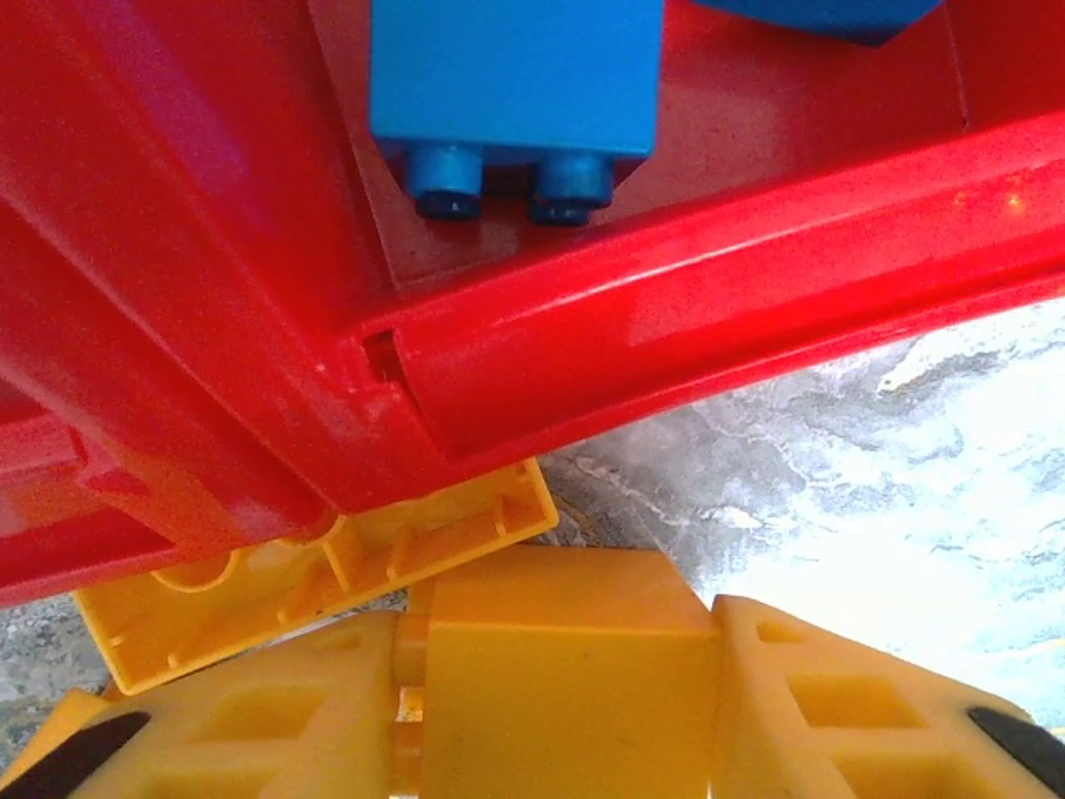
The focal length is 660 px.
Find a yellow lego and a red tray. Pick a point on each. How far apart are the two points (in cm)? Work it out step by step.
Yellow lego: at (549, 641), depth ~ 7.8 cm
Red tray: at (699, 317), depth ~ 6.9 cm
Difference in the image plane ~ 4.1 cm
Depth difference = 7.8 - 6.9 = 0.9 cm
Distance = sqrt(difference in the image plane**2 + depth difference**2) = sqrt(4.1**2 + 0.9**2) = 4.2 cm
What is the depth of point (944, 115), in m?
0.105
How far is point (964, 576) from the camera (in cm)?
11.9
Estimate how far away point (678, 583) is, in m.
0.098
